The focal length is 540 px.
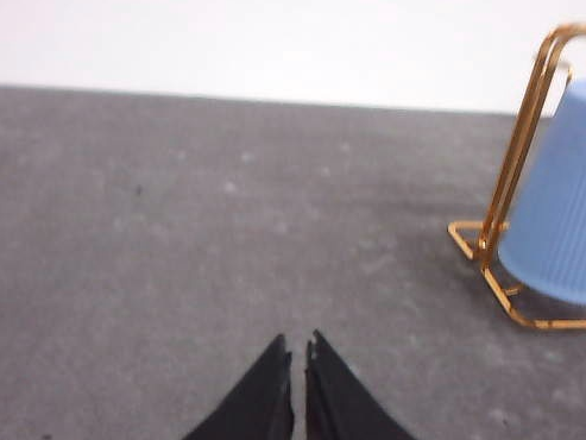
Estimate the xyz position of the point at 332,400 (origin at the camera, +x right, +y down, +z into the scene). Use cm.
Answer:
(0.7, 3.1, 9.4)

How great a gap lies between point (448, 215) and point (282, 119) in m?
0.263

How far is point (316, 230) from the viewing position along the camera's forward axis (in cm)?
42.6

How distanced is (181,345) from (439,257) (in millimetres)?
206

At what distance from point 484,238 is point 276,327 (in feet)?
0.572

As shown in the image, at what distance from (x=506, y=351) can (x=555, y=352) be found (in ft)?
0.099

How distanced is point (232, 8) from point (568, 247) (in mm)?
494

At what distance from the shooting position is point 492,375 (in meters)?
0.303

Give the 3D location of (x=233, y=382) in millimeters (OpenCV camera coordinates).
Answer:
(-31, 84, 281)

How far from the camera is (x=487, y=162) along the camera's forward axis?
23.11 inches

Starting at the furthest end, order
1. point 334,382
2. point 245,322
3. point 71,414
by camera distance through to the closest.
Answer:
1. point 245,322
2. point 71,414
3. point 334,382

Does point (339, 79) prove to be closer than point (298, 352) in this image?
No

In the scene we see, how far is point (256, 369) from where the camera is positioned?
0.108 m

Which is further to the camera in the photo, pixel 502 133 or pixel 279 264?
pixel 502 133

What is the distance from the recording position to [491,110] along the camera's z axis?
0.734 m

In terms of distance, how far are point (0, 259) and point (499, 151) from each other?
0.510 metres

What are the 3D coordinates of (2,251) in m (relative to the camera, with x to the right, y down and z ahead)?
(-0.194, 0.021, 0.365)

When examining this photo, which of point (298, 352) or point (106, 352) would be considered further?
point (106, 352)

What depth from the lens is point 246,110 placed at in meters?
0.671

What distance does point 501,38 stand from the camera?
0.685 meters

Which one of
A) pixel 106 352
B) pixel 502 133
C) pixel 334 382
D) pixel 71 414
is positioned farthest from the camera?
pixel 502 133

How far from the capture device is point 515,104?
0.732 meters

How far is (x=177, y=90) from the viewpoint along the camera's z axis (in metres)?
0.693
